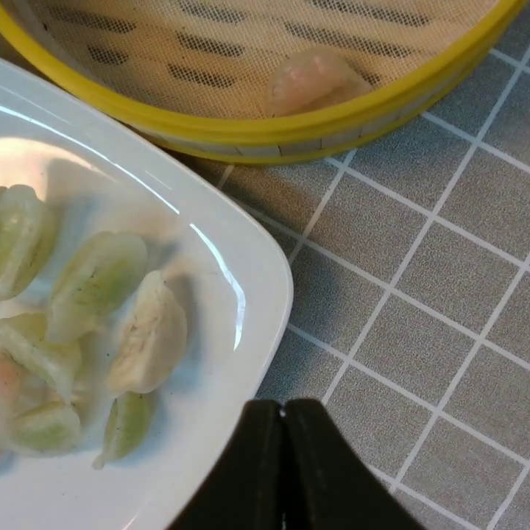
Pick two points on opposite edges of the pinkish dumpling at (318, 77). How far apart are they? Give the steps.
Real size ≈ 3.7 cm
Edge pixels: (269, 92), (352, 68)
Size in the image = √((352 - 269)² + (92 - 68)²) = 86 px
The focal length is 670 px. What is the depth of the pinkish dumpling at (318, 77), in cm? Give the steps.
Depth = focal length · real size / size in the image = 670 · 3.7 / 86 = 28.8 cm
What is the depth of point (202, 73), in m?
0.310
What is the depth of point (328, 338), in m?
0.329
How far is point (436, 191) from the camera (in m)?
0.324
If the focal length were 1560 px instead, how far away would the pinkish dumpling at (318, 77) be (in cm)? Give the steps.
Depth = focal length · real size / size in the image = 1560 · 3.7 / 86 = 67.1 cm
